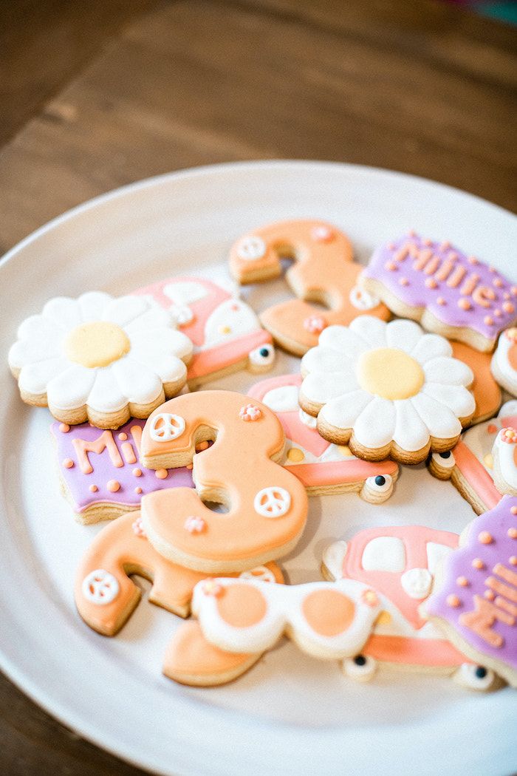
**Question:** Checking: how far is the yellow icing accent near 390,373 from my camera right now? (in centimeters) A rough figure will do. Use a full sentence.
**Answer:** The distance from the camera to the yellow icing accent near 390,373 is 57 cm.

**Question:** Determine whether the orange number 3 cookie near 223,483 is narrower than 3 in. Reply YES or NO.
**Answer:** YES

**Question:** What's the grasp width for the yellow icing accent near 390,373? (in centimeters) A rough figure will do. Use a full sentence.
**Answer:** The real width of the yellow icing accent near 390,373 is roughly 3 cm.

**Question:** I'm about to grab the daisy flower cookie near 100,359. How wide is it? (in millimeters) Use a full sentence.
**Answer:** The width across the daisy flower cookie near 100,359 works out to 86 mm.

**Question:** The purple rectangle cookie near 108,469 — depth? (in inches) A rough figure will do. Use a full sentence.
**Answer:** The purple rectangle cookie near 108,469 is at a depth of 21 in.

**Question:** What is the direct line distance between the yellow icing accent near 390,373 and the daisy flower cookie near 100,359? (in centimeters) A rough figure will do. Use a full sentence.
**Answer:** From the yellow icing accent near 390,373 to the daisy flower cookie near 100,359 it is 14 cm.

